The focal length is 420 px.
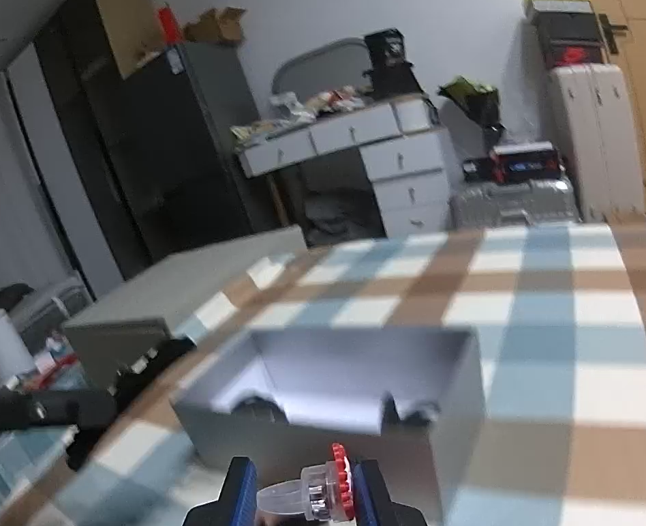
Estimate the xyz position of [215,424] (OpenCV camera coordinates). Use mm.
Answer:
(-66, 97, 237)

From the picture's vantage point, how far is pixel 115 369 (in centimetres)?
68.0

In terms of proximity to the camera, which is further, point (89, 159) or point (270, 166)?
point (89, 159)

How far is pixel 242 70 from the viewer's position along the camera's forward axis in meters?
2.338

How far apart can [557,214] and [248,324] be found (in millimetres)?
1228

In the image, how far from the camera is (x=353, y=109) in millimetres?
1784

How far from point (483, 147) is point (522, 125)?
352 mm

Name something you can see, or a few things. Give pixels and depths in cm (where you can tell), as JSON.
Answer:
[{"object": "checked cloth", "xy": [636, 434], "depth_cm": 18.1}, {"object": "toy ring", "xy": [319, 492]}]

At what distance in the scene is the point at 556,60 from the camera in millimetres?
1370

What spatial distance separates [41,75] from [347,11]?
2.180m

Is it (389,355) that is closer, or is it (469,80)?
(389,355)

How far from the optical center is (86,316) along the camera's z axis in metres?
0.745

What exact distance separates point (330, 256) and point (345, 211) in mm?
1445

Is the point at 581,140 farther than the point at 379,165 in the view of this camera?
No

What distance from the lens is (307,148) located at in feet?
6.165

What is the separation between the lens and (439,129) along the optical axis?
5.636ft

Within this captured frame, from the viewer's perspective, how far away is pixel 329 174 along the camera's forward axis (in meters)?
2.351

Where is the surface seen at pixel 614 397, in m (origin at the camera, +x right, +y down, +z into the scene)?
(0.193, 0.075, 0.217)
